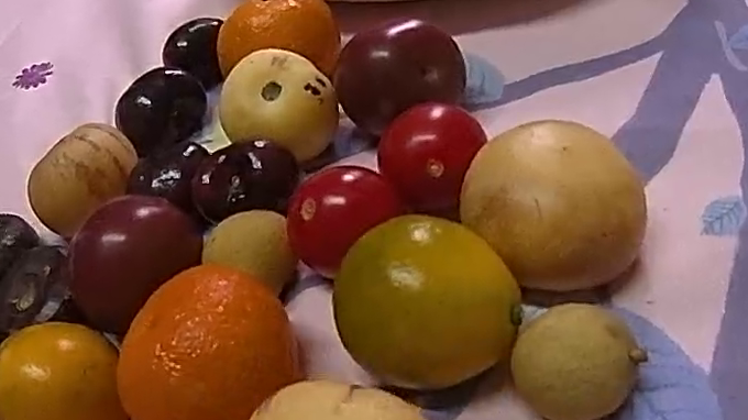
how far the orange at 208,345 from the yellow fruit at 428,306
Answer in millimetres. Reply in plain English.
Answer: Estimated: 48 mm.
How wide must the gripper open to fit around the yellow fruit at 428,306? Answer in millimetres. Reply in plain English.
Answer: About 41 mm across.
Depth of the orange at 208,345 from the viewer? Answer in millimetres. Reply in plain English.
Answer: Maybe 143 mm.
